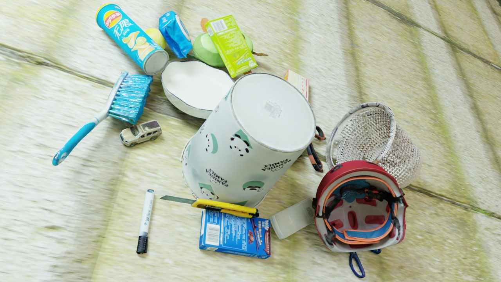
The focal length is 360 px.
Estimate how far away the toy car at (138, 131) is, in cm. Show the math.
Edge pixels: (121, 139), (160, 127)
Physical span parallel to the image plane ≈ 9.1 cm
Span in the image = √((160 − 121)² + (139 − 127)²) = 41 px
Depth = focal length × physical span / span in the image = 360 × 9.1 / 41 = 79.9 cm
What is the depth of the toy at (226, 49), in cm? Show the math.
Edge pixels: (202, 18), (250, 72)
Physical span parallel to the image plane ≈ 20.6 cm
Span in the image = √((250 − 202)² + (72 − 18)²) = 72 px
Depth = focal length × physical span / span in the image = 360 × 20.6 / 72 = 103.0 cm
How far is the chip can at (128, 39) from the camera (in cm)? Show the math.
Edge pixels: (100, 7), (163, 69)
Physical span parallel to the image plane ≈ 21.4 cm
Span in the image = √((163 − 100)² + (69 − 7)²) = 88 px
Depth = focal length × physical span / span in the image = 360 × 21.4 / 88 = 87.5 cm
